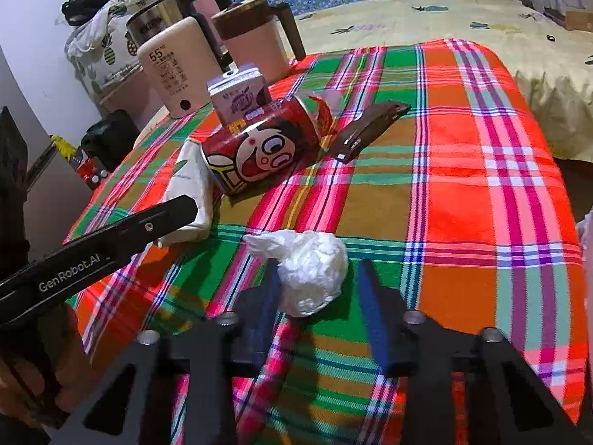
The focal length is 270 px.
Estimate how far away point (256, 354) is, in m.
0.068
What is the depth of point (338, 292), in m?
0.114
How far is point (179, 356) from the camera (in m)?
0.063
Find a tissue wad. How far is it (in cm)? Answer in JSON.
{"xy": [309, 270], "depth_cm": 10.9}
